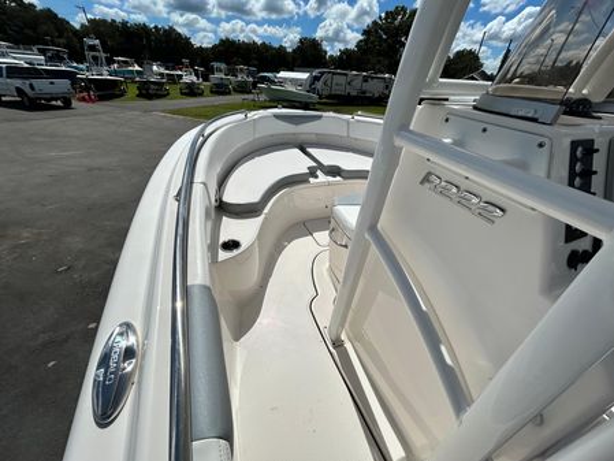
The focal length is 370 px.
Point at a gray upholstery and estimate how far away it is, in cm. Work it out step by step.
Pixel: (207, 368)
Endpoints: (200, 285), (214, 438)
Apparent size = sqrt((214 - 200)^2 + (438 - 285)^2) = 154 px
Real size ≈ 45.0 cm
Depth = focal length * real size / apparent size = 370 * 45.0 / 154 = 108.1 cm
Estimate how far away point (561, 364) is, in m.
0.968
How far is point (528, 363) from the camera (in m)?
0.991
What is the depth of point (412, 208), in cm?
126.8
